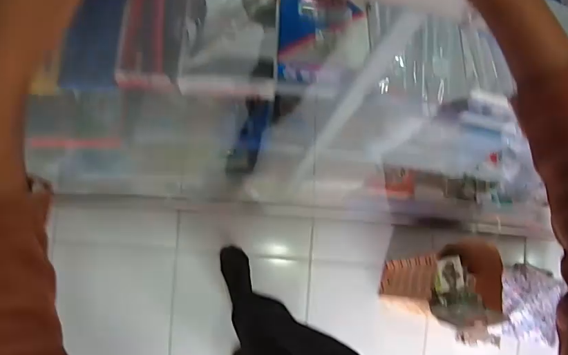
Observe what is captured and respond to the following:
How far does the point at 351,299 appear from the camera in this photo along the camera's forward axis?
1.249 meters

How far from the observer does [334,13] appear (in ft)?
1.455

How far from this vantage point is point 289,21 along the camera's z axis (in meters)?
0.432

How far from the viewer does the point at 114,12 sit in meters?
0.400

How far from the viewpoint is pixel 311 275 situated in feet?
4.250

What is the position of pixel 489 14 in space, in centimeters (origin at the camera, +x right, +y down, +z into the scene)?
(11.7, -9.9, 21.3)

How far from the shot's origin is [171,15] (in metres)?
0.418

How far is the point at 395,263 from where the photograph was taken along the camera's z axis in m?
1.245

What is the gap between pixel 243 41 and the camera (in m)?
0.413

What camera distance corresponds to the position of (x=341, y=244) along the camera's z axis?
4.477 ft
